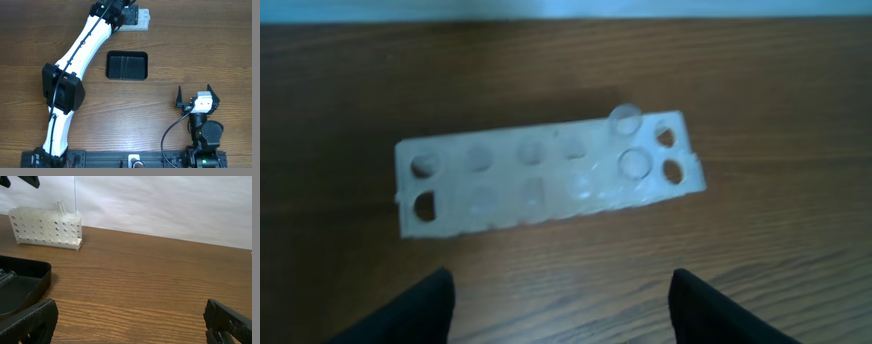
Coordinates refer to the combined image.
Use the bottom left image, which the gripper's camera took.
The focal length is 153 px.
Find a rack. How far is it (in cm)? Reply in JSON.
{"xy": [46, 228], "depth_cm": 42.6}
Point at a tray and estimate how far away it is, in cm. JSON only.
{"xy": [10, 290], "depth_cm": 29.7}
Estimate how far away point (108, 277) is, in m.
0.375
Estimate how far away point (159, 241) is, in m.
0.599
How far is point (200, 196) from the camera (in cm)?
54.3
